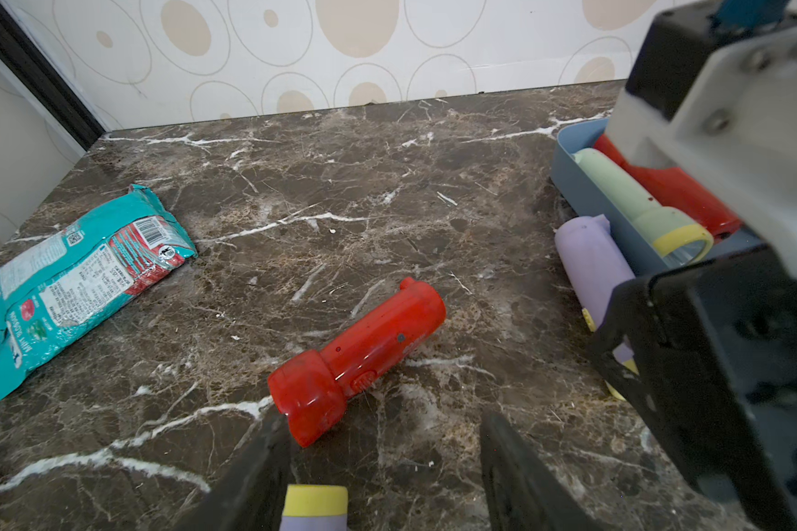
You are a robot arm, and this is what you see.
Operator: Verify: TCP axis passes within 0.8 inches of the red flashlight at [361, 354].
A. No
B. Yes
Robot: A
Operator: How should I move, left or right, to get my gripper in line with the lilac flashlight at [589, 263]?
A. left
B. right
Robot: B
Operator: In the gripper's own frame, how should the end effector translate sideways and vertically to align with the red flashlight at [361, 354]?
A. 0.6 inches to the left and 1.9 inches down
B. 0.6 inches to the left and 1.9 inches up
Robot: A
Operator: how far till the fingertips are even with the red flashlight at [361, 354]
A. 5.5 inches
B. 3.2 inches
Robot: B
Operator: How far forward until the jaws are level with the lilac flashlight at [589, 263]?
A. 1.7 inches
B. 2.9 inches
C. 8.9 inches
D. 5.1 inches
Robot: D
